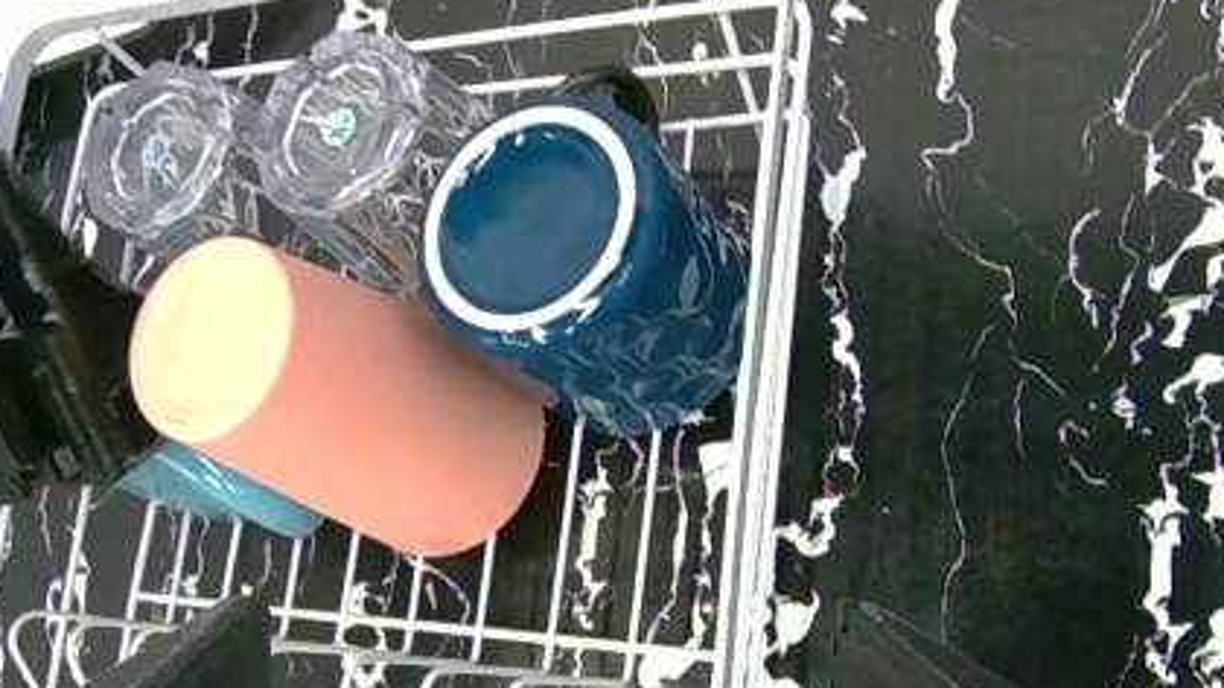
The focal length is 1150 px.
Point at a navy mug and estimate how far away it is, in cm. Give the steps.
Position in the image: (578, 258)
Edge pixels: (523, 372), (665, 161)
Size in the image = sqrt((665 - 523)**2 + (372 - 161)**2) = 254 px
True size ~ 7.2 cm
Depth = focal length * true size / size in the image = 1150 * 7.2 / 254 = 32.6 cm
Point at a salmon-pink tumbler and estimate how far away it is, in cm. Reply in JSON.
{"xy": [319, 383], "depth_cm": 31.8}
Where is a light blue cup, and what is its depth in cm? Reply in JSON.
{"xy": [176, 476], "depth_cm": 41.7}
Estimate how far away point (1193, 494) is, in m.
0.347
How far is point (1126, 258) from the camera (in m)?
0.368
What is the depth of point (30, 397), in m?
0.329
